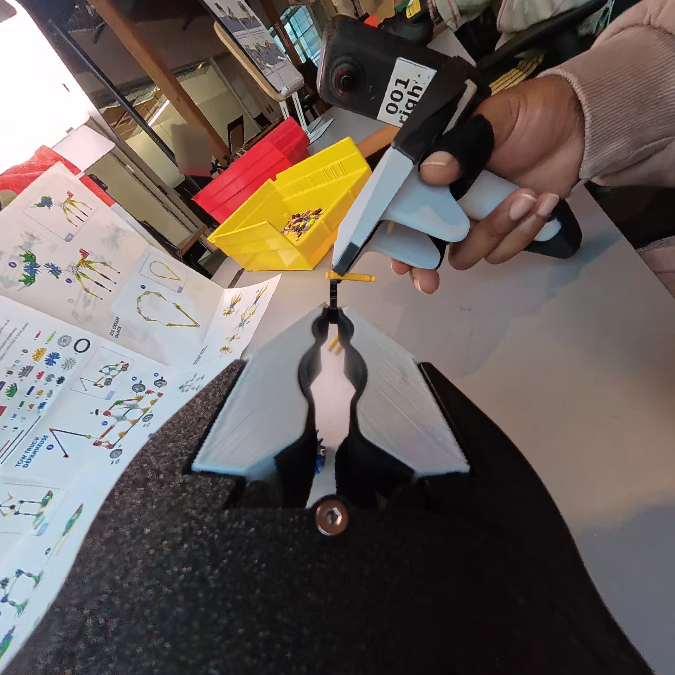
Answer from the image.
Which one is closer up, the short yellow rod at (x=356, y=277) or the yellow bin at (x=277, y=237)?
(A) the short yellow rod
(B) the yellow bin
A
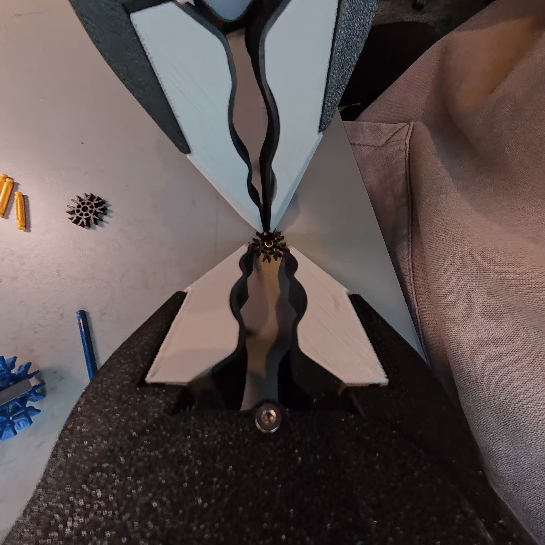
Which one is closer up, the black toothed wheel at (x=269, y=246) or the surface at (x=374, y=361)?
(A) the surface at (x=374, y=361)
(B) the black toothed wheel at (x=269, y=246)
A
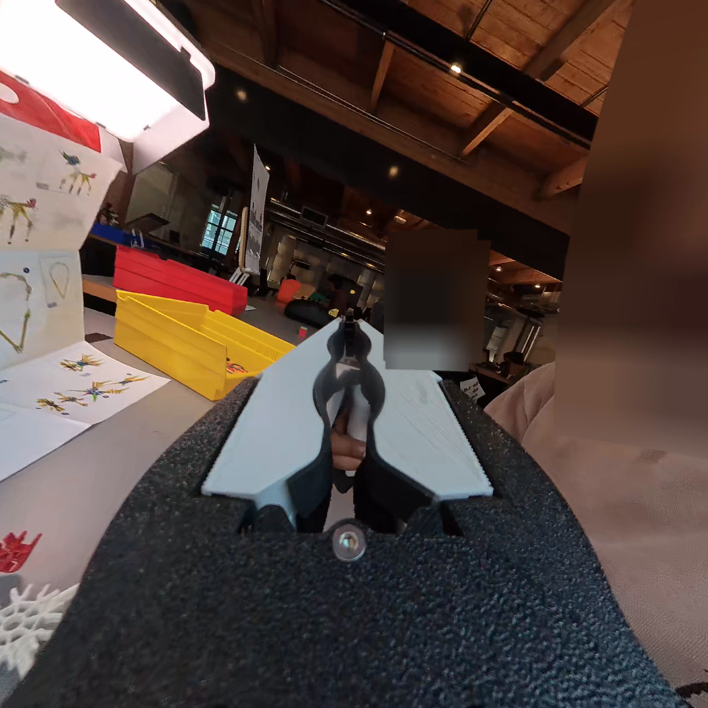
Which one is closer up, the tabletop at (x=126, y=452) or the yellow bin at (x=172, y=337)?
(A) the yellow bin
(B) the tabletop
B
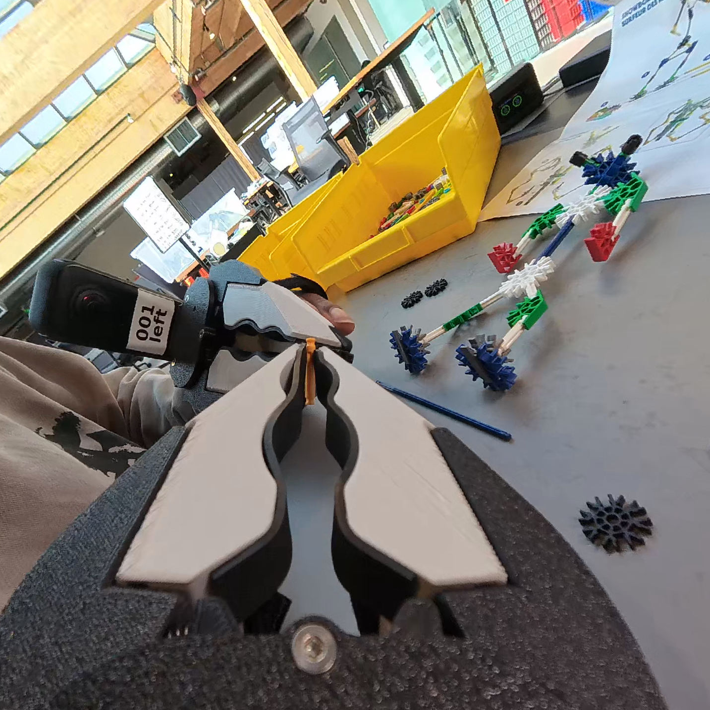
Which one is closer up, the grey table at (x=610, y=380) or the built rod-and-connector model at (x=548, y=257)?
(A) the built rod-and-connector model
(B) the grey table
B
